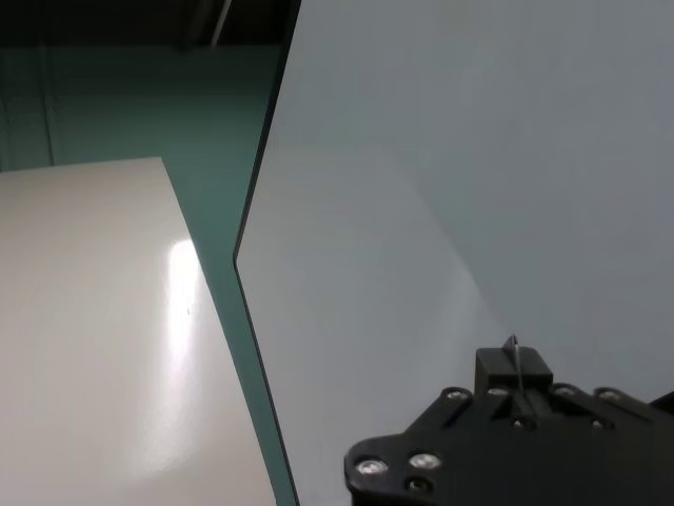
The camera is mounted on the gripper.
From where this photo was taken, how far away is the point at <43, 156>?
(A) 1.91 meters (B) 1.20 meters (C) 4.83 meters (D) 3.04 meters
Answer: A
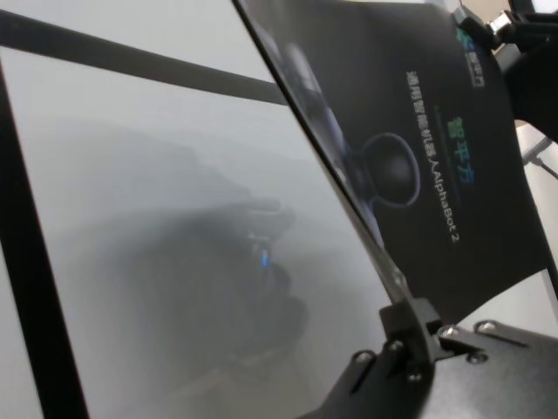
From where this photo was taken, how far away is the point at <42, 120>?
(A) 0.10 meters (B) 0.20 meters
Answer: B
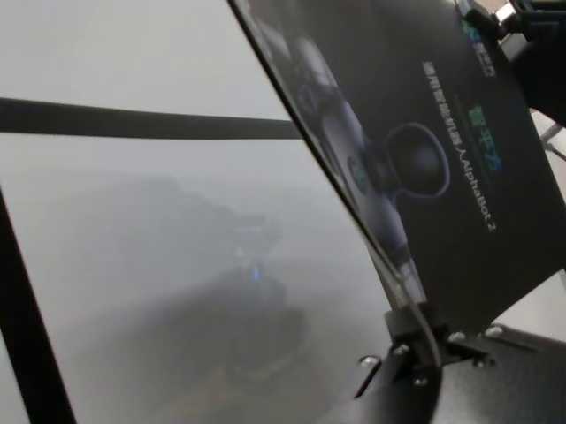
From where this photo was taken, how far away is the point at <40, 107>?
(A) 0.16 meters (B) 0.23 meters
Answer: B
